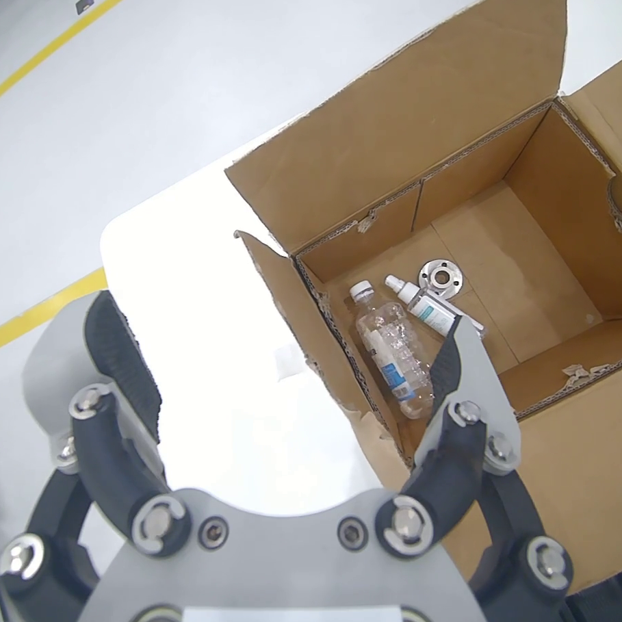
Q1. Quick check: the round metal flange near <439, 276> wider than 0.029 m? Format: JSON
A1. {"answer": true}

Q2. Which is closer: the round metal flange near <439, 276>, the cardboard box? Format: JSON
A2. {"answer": "cardboard box"}

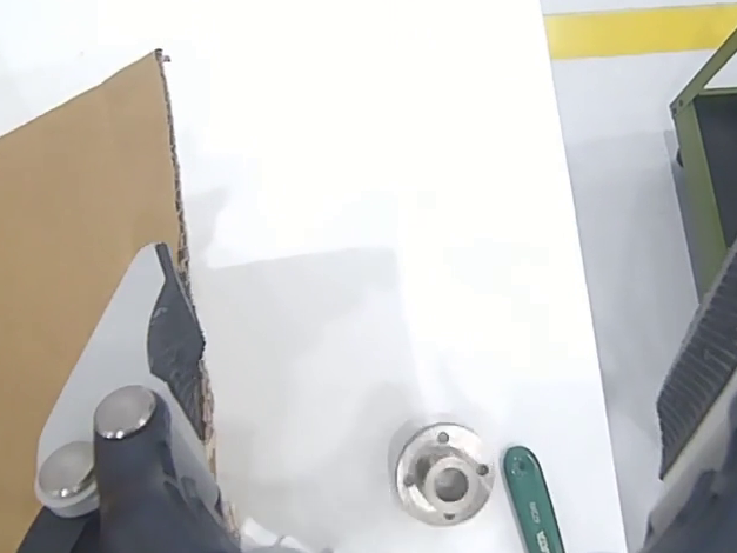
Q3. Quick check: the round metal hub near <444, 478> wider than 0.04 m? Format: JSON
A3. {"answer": true}

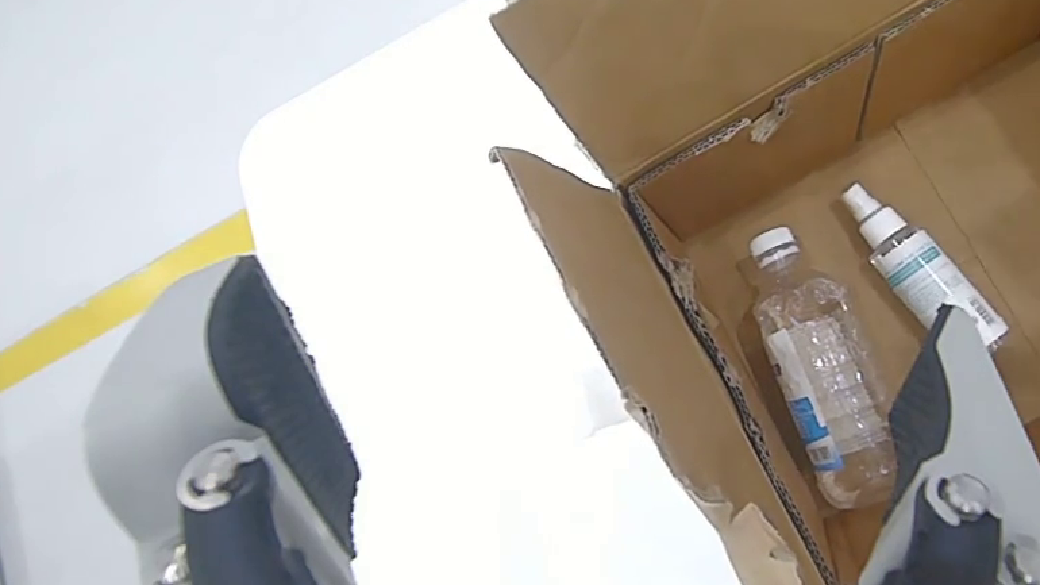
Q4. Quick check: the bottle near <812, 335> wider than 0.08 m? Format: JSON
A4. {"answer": false}

